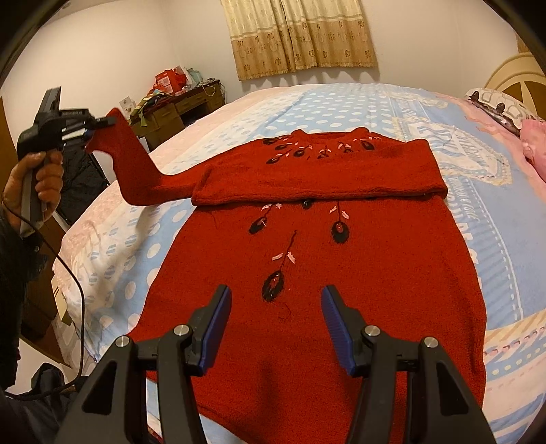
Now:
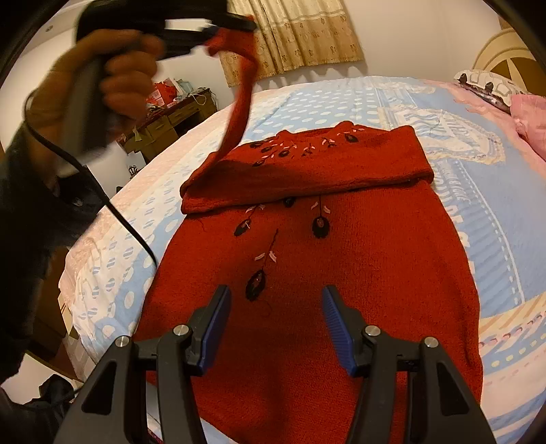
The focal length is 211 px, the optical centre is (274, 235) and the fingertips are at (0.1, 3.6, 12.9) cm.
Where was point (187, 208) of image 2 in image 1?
[197, 200]
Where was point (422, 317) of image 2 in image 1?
[434, 327]
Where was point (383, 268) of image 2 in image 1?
[398, 277]
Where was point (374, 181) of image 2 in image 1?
[392, 192]
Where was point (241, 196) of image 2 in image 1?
[256, 193]
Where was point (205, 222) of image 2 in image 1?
[217, 216]
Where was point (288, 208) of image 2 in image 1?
[306, 209]
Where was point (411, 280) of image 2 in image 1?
[424, 291]
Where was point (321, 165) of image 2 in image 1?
[338, 170]
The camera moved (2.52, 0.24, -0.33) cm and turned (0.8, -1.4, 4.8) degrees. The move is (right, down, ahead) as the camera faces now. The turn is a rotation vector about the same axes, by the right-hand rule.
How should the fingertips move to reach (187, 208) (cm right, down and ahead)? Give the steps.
In image 1: (197, 200)
Lens distortion: too large to triangulate
Depth ~ 31.4 cm
Right of the camera ~ -14.0 cm
Down from the camera ~ -4.3 cm
Offset = (right, down, depth) - fingertips = (-14.0, -4.3, 31.4) - (0.1, 3.6, 12.9) = (-14.1, -7.9, 18.5) cm
Would the fingertips close on that exact spot? no
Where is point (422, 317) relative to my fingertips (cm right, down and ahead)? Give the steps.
In image 1: (434, 327)
Lens distortion: too large to triangulate
Depth ~ 11.3 cm
Right of the camera ~ 10.5 cm
Down from the camera ~ 5.8 cm
Offset = (right, down, depth) - fingertips = (10.5, 5.8, 11.3) - (0.1, 3.6, 12.9) = (10.4, 2.2, -1.6) cm
Would the fingertips close on that exact spot? no
